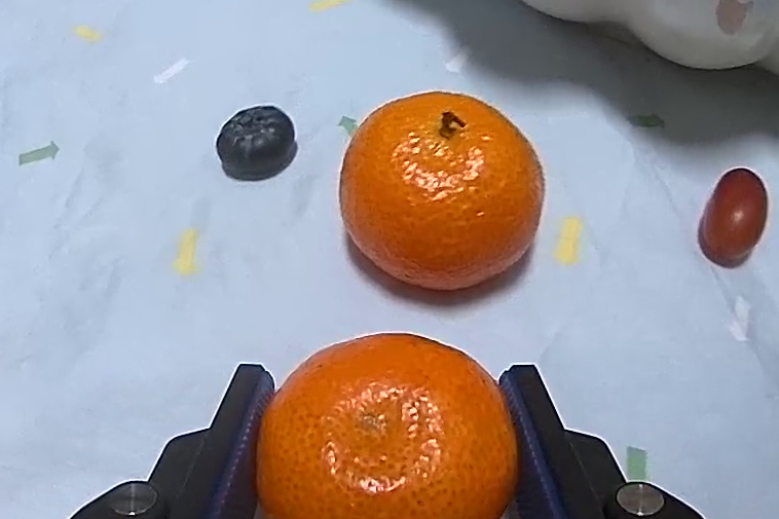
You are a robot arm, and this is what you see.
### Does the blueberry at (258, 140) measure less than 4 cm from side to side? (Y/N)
Y

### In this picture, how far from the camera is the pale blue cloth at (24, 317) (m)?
0.141 m.

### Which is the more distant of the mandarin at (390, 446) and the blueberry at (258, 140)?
My answer is the blueberry.

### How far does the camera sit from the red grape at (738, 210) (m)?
Maybe 0.144 m.

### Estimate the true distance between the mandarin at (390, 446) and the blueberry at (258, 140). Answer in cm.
approx 9.9 cm

